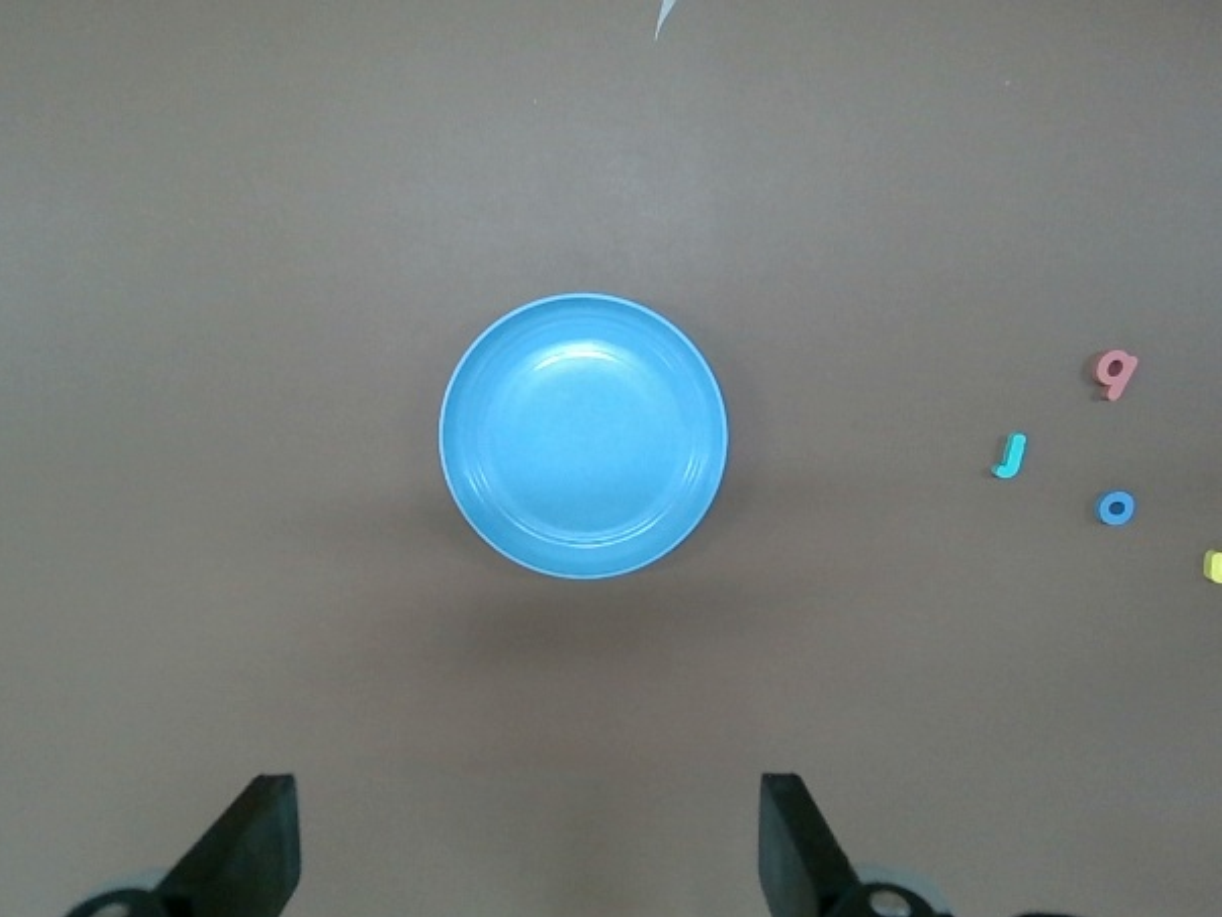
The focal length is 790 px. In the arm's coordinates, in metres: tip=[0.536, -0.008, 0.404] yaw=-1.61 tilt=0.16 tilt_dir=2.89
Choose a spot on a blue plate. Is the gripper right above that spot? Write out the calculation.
Blue plate: at (581, 420)
Spot straight below the gripper: (584, 447)
Offset right in the picture ≈ -0.003 m
Offset up in the picture ≈ 0.019 m
Picture right, in the arm's axes = (cos(yaw), sin(yaw)) = (cos(-1.61), sin(-1.61)) = (-0.039, -0.999)
Picture up, in the arm's axes = (-sin(yaw), cos(yaw)) = (0.999, -0.039)
Move = offset right × picture right + offset up × picture up = -0.003 × (-0.039, -0.999) + 0.019 × (0.999, -0.039) = (0.019, 0.002) m
Target = tip + move = (0.536, -0.008) + (0.019, 0.002) = (0.555, -0.006) m
Length of the move = √(0.019² + 0.002²) = 0.019 m
Lined up (within 0.02 m)? 0.019 < 0.02, so yes
